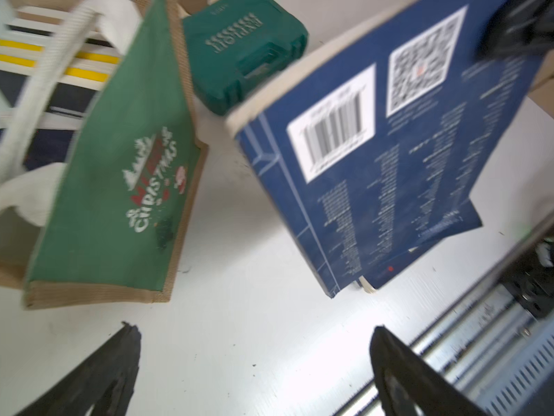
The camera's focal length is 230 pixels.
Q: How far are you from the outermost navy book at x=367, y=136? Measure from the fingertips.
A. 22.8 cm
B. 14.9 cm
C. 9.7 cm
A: C
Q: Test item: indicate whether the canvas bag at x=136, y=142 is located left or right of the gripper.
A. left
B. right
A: A
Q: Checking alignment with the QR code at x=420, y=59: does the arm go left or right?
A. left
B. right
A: B
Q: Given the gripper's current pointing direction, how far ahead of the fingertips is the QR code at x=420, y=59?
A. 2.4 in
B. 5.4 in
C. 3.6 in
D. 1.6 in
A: D
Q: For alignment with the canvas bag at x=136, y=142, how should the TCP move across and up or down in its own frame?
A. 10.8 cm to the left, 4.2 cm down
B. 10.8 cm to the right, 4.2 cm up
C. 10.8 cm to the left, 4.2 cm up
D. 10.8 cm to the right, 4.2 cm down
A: C
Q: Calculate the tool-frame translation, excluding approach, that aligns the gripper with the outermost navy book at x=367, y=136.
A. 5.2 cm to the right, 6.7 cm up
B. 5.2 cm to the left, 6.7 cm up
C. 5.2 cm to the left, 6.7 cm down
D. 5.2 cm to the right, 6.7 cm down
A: A
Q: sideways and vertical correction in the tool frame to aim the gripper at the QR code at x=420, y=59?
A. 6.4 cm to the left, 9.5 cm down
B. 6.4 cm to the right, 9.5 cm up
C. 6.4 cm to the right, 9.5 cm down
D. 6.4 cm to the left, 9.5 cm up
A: B
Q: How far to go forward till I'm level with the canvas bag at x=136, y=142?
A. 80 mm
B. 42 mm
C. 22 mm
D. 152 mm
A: D
